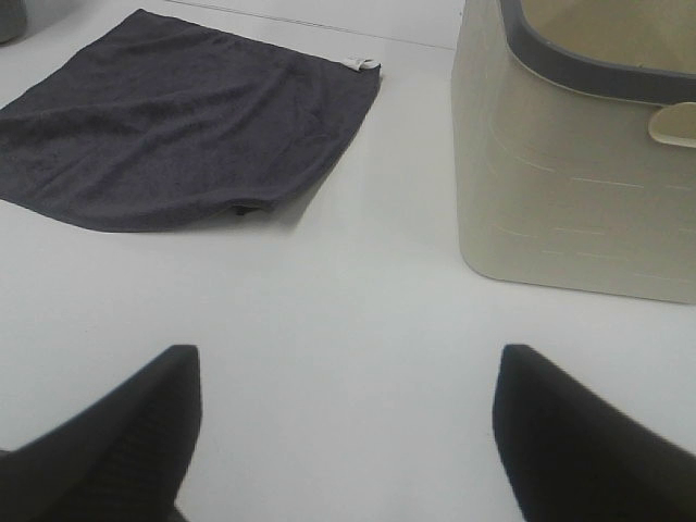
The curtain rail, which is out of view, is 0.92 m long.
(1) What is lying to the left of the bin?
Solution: A piece of cloth is lying spread out to the left of the bin.
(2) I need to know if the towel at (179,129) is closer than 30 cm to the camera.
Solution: No.
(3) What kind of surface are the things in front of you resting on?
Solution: They are resting on a smooth, plain white surface.
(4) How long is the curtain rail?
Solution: 0.92 m
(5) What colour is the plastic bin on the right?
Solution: The bin is beige, with a dark grey edge along its rim.
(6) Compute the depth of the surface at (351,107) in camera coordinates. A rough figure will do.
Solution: Approx. 60 cm.
